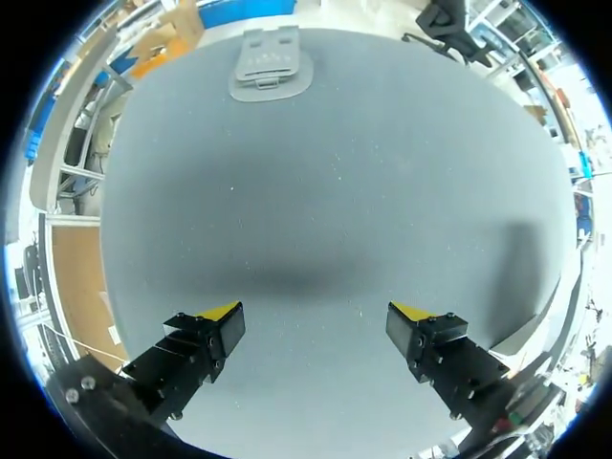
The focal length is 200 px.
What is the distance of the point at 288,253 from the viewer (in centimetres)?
15.5

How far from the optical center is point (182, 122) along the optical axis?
14.7cm

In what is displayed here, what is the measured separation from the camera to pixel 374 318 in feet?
0.523

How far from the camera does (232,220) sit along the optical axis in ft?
0.499

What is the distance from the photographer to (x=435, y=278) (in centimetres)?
16.2

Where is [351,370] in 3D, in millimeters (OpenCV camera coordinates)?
(35, 127, 159)

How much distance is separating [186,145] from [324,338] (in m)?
0.216

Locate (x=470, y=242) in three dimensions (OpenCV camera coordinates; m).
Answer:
(0.163, 0.006, 0.165)

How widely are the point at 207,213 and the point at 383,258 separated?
0.151 metres

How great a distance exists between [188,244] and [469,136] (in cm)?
32.1

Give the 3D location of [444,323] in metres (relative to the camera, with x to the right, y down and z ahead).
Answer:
(0.055, 0.037, 0.067)

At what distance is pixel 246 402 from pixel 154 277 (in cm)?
16.1

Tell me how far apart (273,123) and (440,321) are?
18.2 cm

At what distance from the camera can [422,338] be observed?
0.066 m

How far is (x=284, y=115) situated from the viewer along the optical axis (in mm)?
153

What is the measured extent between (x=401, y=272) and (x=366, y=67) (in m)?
0.216

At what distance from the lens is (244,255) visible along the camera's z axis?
153 mm

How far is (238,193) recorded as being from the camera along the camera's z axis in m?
0.152
